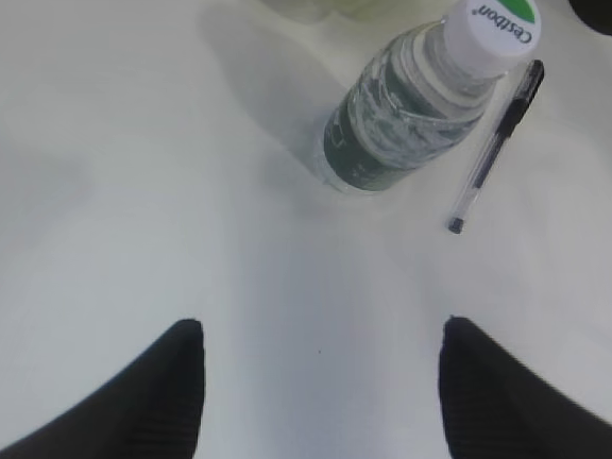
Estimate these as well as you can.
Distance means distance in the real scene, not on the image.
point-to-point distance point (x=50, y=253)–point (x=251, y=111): 15.0 cm
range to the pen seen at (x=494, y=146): 38.0 cm
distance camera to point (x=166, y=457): 9.6 cm
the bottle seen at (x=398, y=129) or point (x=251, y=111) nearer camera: the bottle seen at (x=398, y=129)
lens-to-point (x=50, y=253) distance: 30.7 cm
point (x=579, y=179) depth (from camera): 39.3 cm
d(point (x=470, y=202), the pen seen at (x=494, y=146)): 4.8 cm
